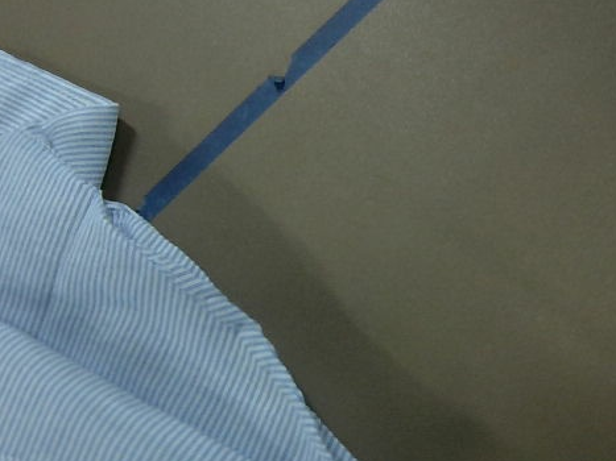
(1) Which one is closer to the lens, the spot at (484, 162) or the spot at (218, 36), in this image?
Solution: spot at (484, 162)
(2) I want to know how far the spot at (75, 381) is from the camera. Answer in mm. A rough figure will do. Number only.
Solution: 213
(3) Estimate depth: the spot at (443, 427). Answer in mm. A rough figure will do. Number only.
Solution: 186
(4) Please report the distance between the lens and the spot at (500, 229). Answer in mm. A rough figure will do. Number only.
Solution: 193
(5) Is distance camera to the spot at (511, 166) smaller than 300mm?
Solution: Yes.
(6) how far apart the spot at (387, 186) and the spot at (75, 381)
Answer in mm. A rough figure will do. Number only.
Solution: 124
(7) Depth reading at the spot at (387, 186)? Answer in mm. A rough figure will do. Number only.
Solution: 207
